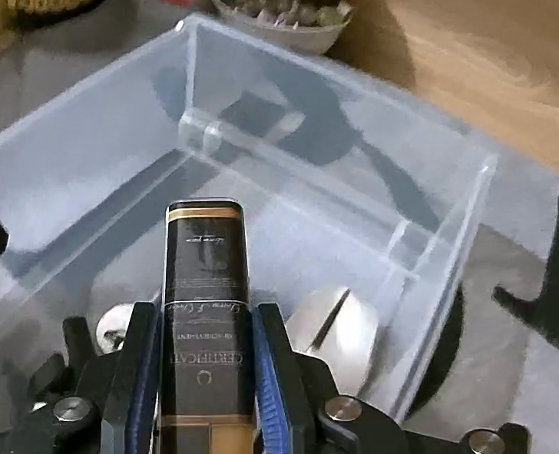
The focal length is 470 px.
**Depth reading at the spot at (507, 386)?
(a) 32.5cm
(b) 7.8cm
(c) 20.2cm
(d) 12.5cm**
c

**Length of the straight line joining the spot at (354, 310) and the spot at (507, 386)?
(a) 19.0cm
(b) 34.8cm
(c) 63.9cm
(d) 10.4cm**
d

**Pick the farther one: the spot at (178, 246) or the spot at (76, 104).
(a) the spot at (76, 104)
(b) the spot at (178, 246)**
a

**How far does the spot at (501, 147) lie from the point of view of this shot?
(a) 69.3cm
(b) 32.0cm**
b

